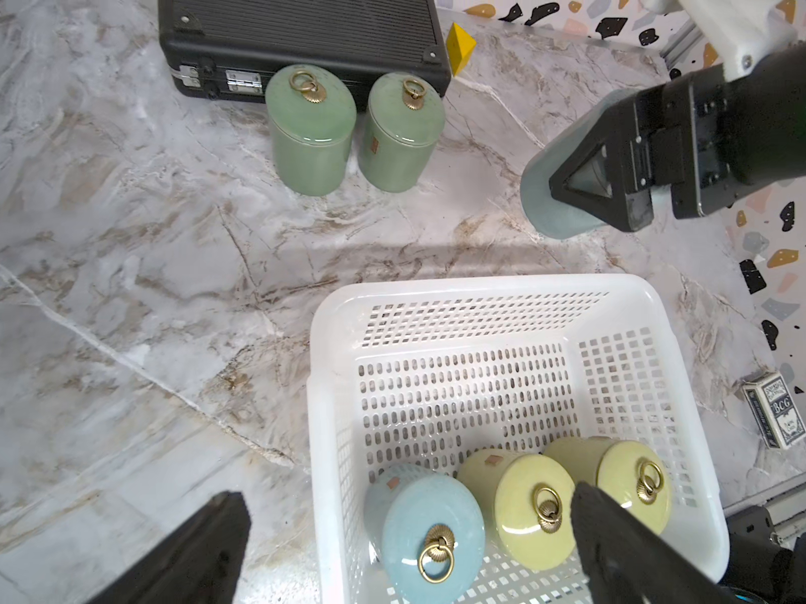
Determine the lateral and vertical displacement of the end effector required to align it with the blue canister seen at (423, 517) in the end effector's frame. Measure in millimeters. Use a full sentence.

To line the gripper up with the blue canister seen at (423, 517) in its own frame, it should move 10 millimeters to the right and 139 millimeters down.

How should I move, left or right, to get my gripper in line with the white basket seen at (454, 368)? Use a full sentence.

Horizontally, the white basket seen at (454, 368) is offset from the gripper to the right.

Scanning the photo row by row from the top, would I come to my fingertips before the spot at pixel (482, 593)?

Yep.

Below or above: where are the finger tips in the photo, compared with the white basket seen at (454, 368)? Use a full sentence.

The finger tips appear below the white basket seen at (454, 368) in the photo.

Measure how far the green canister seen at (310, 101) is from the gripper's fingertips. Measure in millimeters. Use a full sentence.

The gap from the gripper tips to the green canister seen at (310, 101) is around 311 millimeters.

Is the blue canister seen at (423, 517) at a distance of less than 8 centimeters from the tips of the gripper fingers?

nope

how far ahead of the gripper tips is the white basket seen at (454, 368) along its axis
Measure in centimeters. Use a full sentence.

In the gripper's forward direction, the gap from the tips to the white basket seen at (454, 368) measures 24.3 centimeters.

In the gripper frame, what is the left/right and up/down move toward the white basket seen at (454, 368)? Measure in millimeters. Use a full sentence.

To center the white basket seen at (454, 368) on the tool axis, the gripper moves 48 millimeters to the right and 129 millimeters down.

